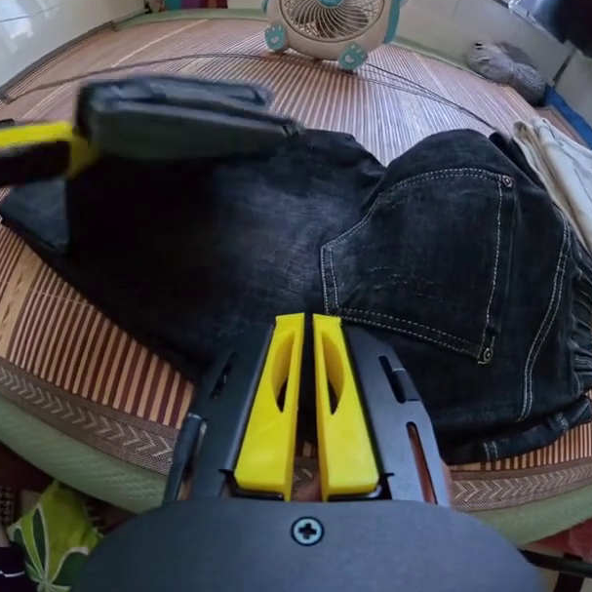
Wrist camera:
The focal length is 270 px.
Operator: which of pixel column 125, row 334 and pixel column 283, row 72 does the camera see from farther away
Robot: pixel column 283, row 72
Operator: How far is pixel column 505, row 479 from me, looking through this camera?
Robot: about 0.164 m
Operator: distance camera pixel column 475, row 511
Robot: about 0.153 m
Operator: In the actual world, pixel column 475, row 511 is how far from pixel column 496, row 506?
Robot: about 0.027 m
